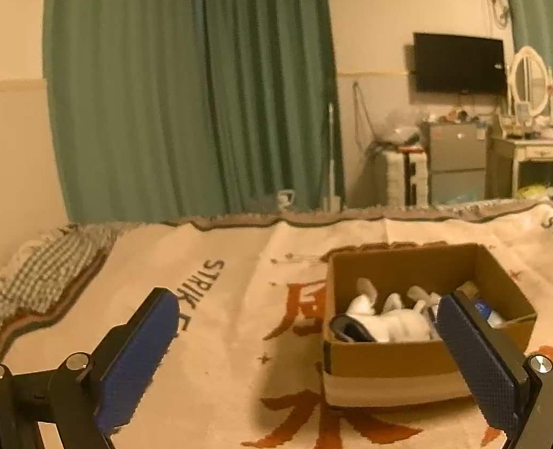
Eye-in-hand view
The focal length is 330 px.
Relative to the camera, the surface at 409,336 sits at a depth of 0.32 metres.
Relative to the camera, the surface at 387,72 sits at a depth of 2.01 metres.
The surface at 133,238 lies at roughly 0.75 metres from the camera.
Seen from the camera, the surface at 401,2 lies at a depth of 1.82 metres.
